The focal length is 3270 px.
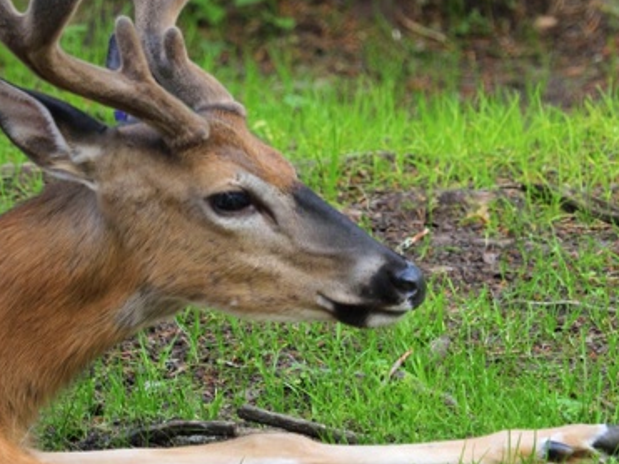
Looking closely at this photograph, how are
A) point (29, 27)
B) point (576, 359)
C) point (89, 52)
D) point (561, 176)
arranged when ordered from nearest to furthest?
point (29, 27) < point (576, 359) < point (561, 176) < point (89, 52)

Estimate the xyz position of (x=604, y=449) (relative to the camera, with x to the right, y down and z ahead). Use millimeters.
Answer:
(801, 590, 8865)

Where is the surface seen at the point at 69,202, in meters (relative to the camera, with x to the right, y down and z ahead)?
(-0.64, -0.08, 8.66)

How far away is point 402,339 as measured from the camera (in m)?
10.4

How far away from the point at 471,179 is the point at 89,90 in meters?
4.69

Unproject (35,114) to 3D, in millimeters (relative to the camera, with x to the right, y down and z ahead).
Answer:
(-691, -297, 8246)

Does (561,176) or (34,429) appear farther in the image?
(561,176)

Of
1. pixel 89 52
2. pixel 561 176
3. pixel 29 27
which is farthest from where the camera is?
pixel 89 52

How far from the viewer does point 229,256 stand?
8531mm

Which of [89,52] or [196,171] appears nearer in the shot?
[196,171]

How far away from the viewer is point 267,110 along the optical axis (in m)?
14.8

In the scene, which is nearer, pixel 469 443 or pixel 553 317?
pixel 469 443

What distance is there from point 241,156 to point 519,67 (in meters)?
9.42

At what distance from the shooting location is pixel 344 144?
13539mm

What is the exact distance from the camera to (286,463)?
879 cm

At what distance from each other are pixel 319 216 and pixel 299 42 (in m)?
9.83

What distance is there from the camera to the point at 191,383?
1020cm

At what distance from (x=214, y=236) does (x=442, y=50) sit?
9808mm

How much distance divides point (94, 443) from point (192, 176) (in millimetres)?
1344

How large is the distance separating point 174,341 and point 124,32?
2.52 m

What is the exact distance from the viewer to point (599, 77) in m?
17.3

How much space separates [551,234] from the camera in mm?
11762

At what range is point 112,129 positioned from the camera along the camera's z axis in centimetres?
857
